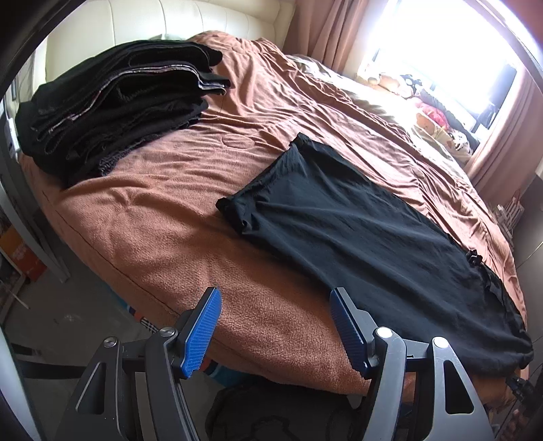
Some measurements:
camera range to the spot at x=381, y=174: 0.412 meters
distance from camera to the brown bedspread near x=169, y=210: 0.185 meters
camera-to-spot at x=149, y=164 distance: 0.226 meters
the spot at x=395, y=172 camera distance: 0.472 meters
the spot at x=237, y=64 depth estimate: 0.460 meters
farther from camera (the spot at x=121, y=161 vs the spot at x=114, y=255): The spot at x=121, y=161
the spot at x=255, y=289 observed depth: 0.160 meters
